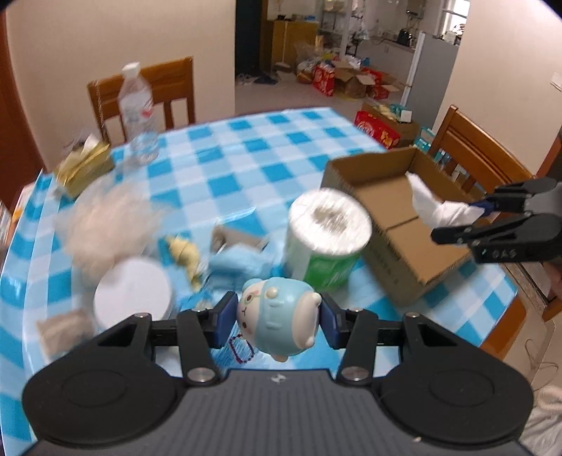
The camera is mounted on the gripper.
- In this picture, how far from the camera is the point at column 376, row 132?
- 1707 millimetres.
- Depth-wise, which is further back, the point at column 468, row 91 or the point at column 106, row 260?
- The point at column 468, row 91.
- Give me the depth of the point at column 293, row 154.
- 548 millimetres.
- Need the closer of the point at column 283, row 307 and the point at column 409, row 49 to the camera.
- The point at column 283, row 307.
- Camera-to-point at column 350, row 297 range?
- 339 millimetres.
